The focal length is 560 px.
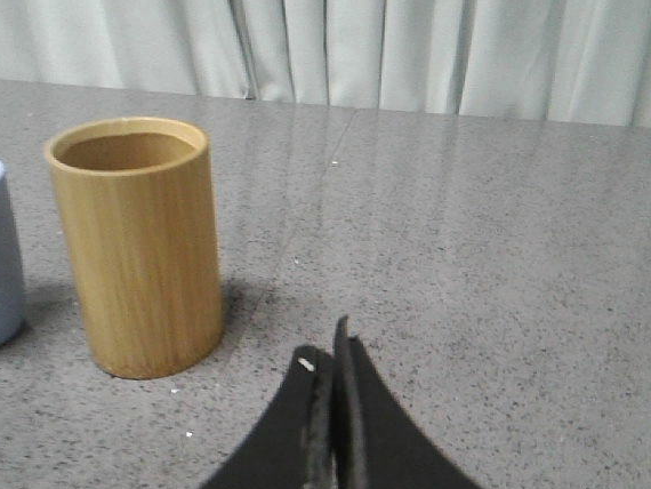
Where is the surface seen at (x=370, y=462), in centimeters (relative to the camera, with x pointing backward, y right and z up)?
(-7.3, 0.6, -2.8)

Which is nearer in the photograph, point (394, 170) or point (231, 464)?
point (231, 464)

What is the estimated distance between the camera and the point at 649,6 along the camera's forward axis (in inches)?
25.40

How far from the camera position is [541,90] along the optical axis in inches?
28.55

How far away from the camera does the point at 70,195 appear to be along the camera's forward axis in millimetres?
270

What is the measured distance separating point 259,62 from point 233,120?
106 mm

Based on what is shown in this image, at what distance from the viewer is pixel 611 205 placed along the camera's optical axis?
0.525 m

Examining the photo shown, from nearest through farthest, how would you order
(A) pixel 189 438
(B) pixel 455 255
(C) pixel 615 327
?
(A) pixel 189 438 → (C) pixel 615 327 → (B) pixel 455 255

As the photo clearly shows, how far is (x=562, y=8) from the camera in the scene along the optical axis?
0.670m

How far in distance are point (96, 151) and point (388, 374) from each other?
212 millimetres

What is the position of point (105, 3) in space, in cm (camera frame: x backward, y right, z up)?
(-77.2, -30.3, 33.1)

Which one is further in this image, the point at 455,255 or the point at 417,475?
the point at 455,255

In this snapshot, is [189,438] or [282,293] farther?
[282,293]

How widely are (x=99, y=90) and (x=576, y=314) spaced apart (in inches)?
28.13

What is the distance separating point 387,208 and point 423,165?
0.113 m

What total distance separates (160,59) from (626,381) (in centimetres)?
70.8

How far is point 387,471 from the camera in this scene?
2.79 inches

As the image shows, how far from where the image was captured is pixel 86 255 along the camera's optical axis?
0.934 feet

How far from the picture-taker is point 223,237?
18.29 inches

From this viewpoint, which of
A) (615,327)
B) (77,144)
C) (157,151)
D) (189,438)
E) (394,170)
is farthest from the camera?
(394,170)

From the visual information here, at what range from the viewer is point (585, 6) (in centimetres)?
66.1

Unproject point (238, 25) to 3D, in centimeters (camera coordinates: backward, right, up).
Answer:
(-74.7, -11.7, 29.2)

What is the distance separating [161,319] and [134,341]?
0.78 inches
